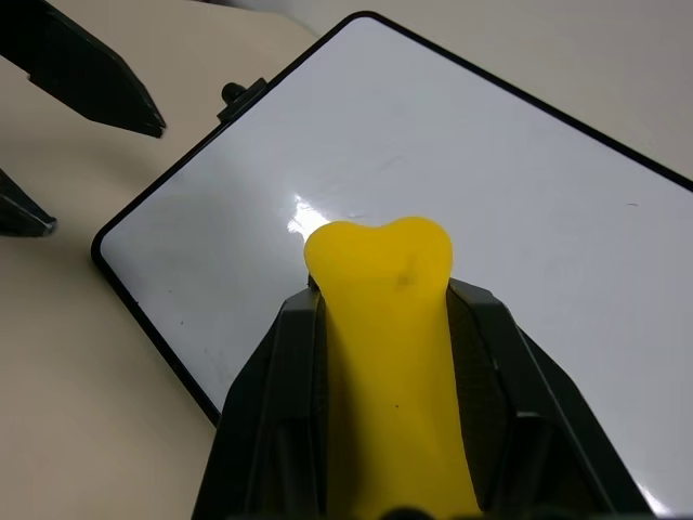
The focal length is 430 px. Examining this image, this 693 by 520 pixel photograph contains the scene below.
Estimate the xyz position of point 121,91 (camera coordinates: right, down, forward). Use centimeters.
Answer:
(-8.0, -6.1, 15.4)

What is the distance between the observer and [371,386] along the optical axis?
0.088 metres

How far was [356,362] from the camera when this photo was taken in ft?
0.294

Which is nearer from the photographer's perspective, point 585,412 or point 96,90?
point 585,412

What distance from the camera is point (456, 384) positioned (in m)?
0.086

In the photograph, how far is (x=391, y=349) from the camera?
90mm

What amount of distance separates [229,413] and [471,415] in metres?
0.042

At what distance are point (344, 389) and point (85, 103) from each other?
14.5cm

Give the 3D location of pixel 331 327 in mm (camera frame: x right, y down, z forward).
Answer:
(-2, 15, 93)

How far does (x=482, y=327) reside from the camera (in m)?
0.074

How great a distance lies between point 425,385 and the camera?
87mm

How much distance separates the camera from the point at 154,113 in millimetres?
158

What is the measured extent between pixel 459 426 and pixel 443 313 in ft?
0.076

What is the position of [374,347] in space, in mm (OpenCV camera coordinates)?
(7, 19, 90)

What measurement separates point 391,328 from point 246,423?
1.56 inches

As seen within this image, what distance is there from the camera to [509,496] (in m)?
0.067

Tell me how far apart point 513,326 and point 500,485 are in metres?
0.026

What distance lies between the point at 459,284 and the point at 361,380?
0.031 m

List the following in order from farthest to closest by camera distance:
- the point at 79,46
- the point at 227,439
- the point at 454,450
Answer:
the point at 79,46 > the point at 454,450 > the point at 227,439

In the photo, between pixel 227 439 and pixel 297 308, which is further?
pixel 297 308

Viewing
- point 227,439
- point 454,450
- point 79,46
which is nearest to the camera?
point 227,439

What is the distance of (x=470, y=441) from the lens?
0.254 feet

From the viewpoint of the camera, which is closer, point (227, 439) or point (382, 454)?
point (227, 439)
